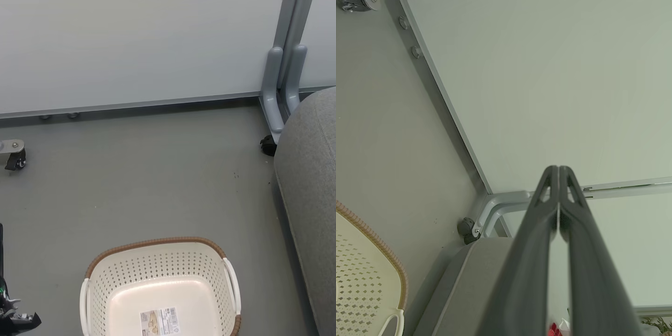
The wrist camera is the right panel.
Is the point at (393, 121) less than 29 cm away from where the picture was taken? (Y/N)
N
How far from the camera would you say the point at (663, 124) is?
64.8 cm
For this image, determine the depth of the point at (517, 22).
60.8 cm
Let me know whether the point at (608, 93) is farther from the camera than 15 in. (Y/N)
Y
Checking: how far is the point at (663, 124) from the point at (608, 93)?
21.5 cm
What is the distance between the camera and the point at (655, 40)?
52.7 cm
